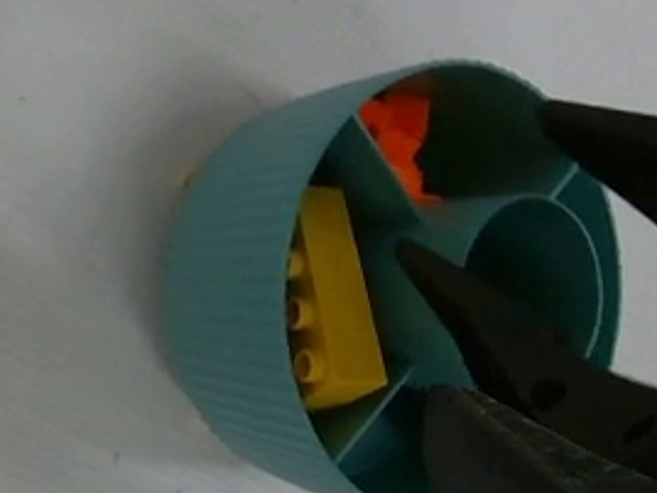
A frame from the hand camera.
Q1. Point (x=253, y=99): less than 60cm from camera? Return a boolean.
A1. true

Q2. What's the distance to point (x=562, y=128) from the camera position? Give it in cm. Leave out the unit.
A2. 27.5

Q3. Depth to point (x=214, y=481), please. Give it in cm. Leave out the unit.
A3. 36.4

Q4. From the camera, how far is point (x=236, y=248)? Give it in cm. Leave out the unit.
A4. 29.2

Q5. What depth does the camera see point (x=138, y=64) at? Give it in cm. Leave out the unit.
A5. 34.7

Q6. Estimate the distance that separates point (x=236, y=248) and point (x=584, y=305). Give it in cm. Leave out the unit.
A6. 11.1

